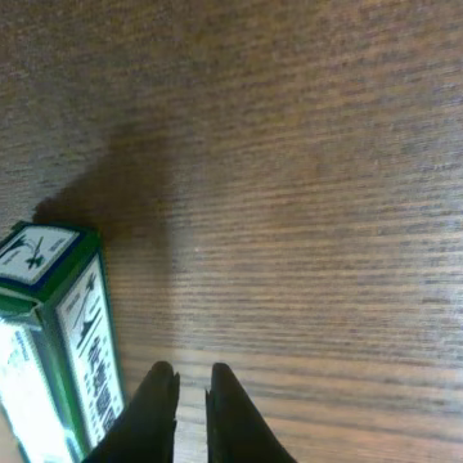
Relative to the jaws and in their own frame, the green box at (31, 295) is 3.4cm left, 2.0cm up and 0.5cm forward.
